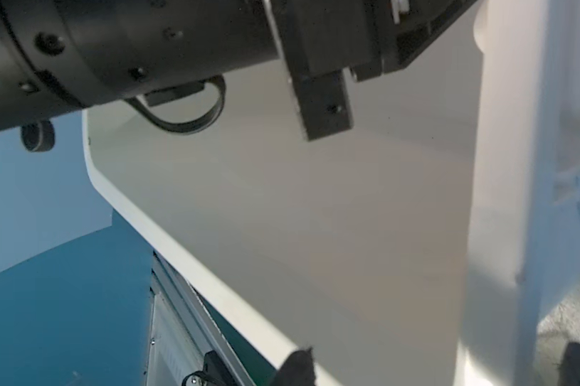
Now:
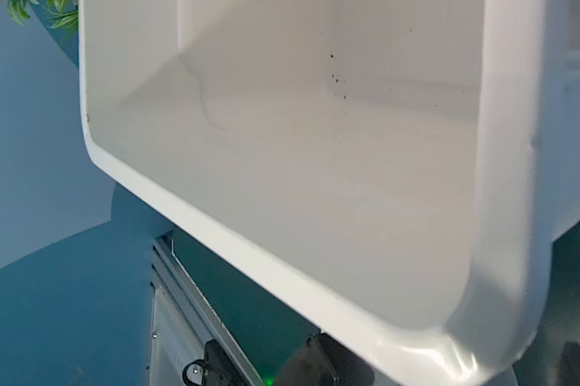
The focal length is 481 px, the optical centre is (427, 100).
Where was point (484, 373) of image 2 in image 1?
moved
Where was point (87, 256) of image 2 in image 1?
[86, 261]
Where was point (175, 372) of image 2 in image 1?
[173, 380]
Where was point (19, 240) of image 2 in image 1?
[18, 245]
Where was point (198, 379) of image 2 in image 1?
out of view
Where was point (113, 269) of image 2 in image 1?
[112, 274]
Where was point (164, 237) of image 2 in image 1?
hidden
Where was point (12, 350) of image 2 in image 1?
[8, 355]
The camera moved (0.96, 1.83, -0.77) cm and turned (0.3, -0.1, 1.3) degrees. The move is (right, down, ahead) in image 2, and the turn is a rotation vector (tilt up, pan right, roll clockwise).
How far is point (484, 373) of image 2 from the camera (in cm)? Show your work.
In image 1: it moved, so can't triangulate
Depth by eye ≈ 9.8 cm
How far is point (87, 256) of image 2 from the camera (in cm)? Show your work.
In image 1: (86, 261)
Lens distortion: small, but non-square pixels can throw off triangulation
Depth by eye ≈ 67.6 cm
